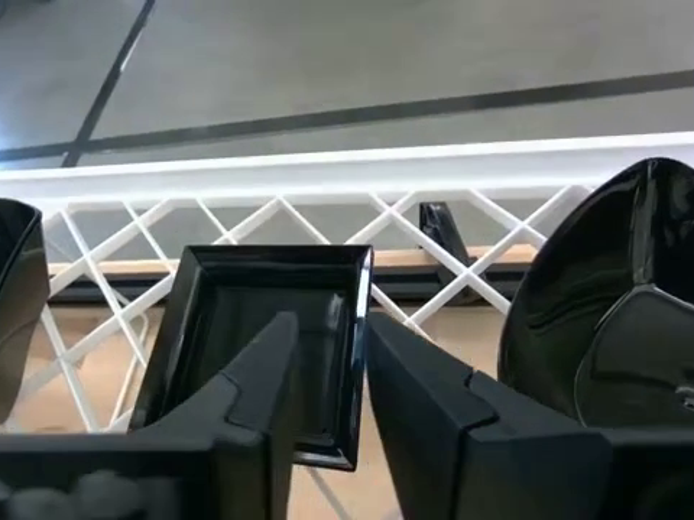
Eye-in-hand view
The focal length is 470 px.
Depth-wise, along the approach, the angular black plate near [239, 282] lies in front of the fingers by 50 millimetres.
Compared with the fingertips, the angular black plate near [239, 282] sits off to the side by 30 millimetres left.
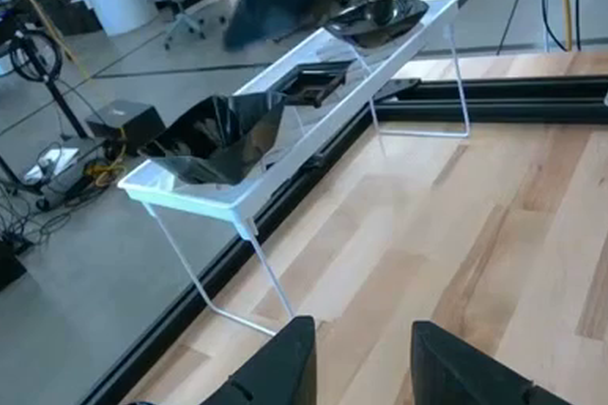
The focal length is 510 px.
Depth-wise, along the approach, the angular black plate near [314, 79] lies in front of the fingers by 374 millimetres.
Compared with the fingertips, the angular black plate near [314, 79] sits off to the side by 18 millimetres left.
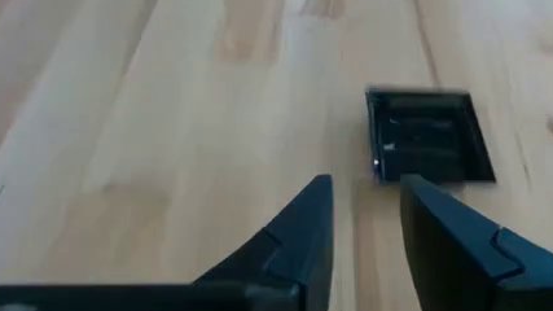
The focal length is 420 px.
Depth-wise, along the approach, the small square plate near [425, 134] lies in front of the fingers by 121 millimetres.
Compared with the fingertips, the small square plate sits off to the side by 39 millimetres right.
